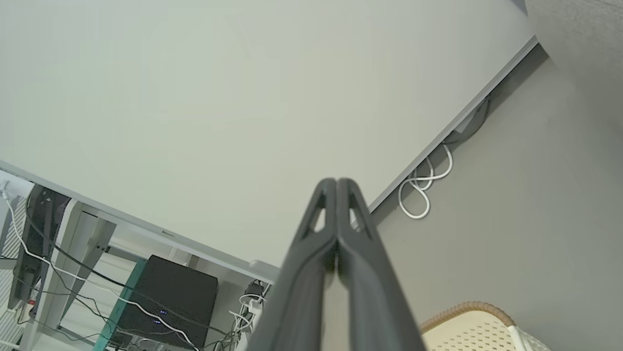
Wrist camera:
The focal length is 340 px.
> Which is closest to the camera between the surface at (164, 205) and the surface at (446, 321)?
The surface at (446, 321)
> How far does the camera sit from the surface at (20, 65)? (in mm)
690 millimeters
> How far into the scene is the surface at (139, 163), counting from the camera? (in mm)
830 millimeters
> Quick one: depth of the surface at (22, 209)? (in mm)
979 millimeters
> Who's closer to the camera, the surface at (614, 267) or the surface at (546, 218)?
The surface at (614, 267)
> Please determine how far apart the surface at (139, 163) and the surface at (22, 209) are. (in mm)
447 millimeters
